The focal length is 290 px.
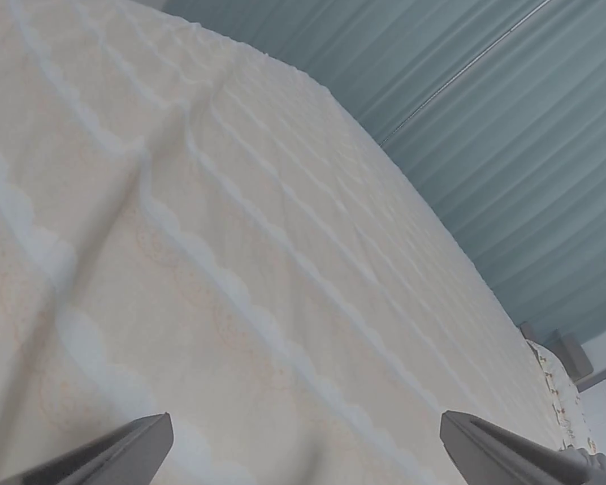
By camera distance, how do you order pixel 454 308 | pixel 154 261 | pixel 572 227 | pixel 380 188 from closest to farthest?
pixel 154 261 → pixel 454 308 → pixel 380 188 → pixel 572 227

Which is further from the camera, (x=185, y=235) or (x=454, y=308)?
(x=454, y=308)

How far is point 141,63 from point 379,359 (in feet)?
1.169

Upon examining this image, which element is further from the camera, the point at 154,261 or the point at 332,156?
the point at 332,156

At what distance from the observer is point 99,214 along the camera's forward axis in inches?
4.65

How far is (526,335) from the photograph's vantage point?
1344mm

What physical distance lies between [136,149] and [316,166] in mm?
269

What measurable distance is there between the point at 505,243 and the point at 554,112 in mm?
711

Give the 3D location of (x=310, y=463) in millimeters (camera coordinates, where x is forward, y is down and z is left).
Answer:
(122, 110, -4)

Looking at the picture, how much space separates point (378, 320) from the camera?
0.837 feet

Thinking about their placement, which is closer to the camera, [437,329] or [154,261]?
[154,261]

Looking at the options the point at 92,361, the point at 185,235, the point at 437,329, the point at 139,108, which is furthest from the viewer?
the point at 437,329

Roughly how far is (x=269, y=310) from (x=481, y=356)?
1.485 feet

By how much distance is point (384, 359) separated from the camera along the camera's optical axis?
22.3 cm

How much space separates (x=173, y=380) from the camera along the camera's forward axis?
10.7 cm

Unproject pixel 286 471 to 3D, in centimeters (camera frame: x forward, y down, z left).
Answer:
(11.2, 10.6, 0.8)

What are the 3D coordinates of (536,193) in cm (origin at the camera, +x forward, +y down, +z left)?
(124.4, -27.6, -117.2)

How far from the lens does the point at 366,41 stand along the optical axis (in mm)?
1288

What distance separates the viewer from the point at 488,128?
1.235 m

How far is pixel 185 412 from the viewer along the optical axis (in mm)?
102

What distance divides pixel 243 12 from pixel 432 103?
1.140 m

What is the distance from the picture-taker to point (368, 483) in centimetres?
13.5

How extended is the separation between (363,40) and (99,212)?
157.7cm
